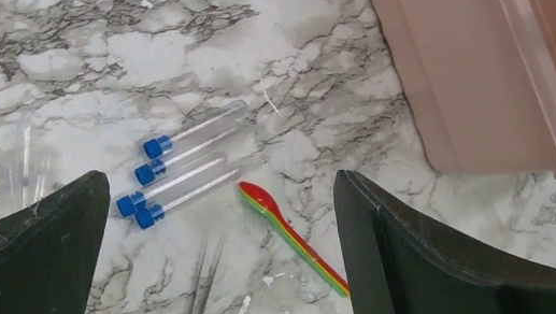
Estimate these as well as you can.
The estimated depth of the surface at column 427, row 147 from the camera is 42.3 cm.
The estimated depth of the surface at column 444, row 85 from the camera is 37.7 cm.
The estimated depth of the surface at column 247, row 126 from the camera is 35.6 cm.
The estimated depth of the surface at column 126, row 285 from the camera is 30.0 cm.
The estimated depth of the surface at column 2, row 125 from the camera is 27.9 cm.
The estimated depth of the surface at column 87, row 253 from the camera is 12.6 cm.
